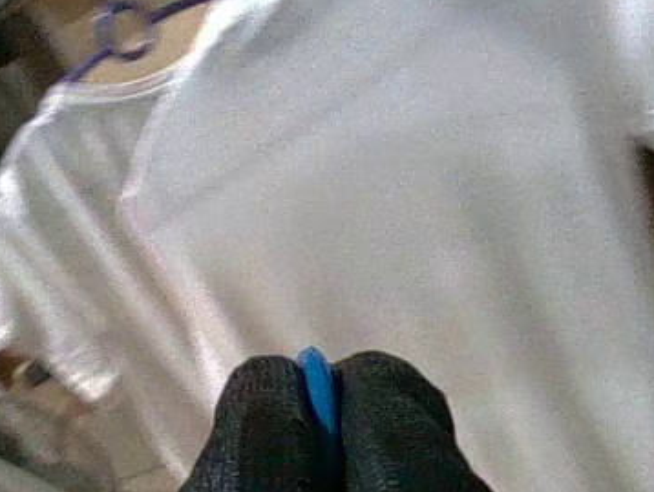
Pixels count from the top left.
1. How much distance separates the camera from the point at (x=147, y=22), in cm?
about 58.1 cm
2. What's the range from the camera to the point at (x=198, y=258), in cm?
about 55.3 cm
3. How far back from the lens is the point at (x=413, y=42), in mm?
about 500 mm
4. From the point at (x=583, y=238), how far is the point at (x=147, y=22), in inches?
about 14.5 in
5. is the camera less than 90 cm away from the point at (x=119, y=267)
yep
